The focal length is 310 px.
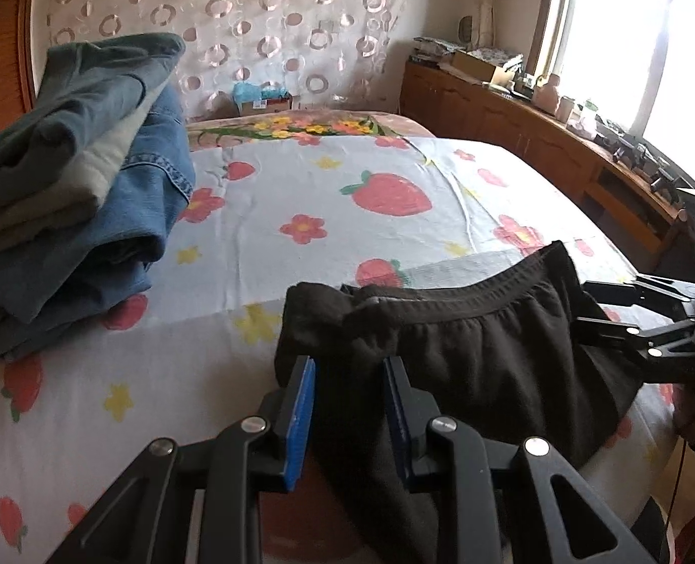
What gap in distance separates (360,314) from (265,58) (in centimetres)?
197.4

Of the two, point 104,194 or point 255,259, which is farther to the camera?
point 255,259

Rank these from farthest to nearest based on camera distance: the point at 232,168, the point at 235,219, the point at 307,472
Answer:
the point at 232,168
the point at 235,219
the point at 307,472

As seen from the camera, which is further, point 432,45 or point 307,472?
point 432,45

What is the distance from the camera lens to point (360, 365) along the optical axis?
0.122 m

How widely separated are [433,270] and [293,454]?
16.8cm

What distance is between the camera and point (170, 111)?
0.172 meters

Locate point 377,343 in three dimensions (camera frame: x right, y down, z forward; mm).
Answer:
(13, 26, 129)

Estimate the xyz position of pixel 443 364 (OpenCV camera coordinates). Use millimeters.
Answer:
(42, 36, 129)

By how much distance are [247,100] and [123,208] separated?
179.8 centimetres

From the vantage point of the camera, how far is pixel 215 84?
4.768 feet

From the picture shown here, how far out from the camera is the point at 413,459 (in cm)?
6.8

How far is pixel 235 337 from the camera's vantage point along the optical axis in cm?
15.8

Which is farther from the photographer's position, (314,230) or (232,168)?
(232,168)

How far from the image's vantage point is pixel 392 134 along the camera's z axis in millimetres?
1160

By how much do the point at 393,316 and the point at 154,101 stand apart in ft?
0.704

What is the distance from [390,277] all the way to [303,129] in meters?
1.092

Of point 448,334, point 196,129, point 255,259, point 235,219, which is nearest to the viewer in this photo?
point 448,334

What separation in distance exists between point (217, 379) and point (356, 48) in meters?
2.100

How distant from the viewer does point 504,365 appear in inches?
5.10

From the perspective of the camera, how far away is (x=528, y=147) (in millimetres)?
1197

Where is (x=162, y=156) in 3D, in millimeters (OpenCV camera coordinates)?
(-102, -70, 138)

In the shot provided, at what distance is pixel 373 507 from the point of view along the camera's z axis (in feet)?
0.324
